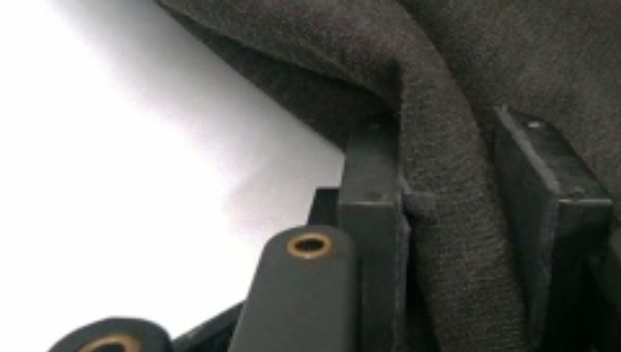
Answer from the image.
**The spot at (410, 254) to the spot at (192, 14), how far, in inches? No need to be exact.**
2 in

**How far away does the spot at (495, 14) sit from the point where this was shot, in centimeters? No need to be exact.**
10 cm

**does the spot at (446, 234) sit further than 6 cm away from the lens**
Yes

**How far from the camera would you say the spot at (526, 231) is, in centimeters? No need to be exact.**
8 cm

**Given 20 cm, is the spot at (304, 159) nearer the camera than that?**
Yes

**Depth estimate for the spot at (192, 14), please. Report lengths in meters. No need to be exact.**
0.10 m

